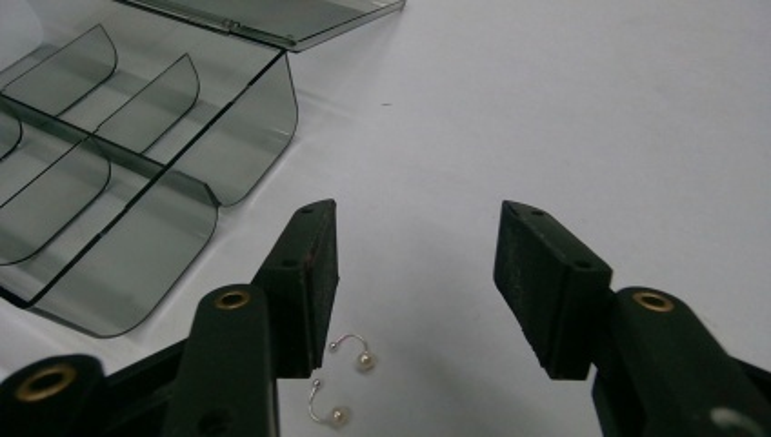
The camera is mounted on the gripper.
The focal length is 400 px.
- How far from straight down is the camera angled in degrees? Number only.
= 32
